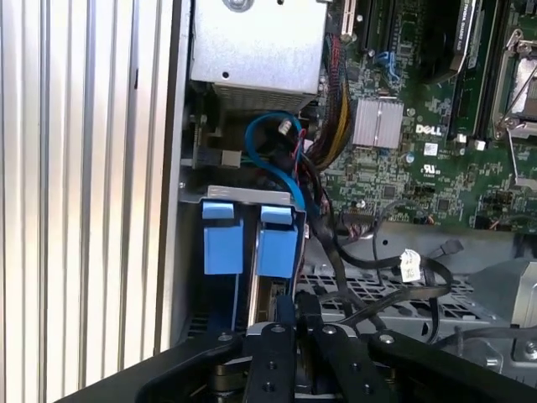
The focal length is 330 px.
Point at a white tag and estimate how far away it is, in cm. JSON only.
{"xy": [411, 259], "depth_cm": 20.9}
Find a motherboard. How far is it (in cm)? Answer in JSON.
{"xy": [448, 161], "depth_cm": 32.4}
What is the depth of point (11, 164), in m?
0.317
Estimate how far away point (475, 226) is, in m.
0.336
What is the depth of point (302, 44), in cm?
16.0
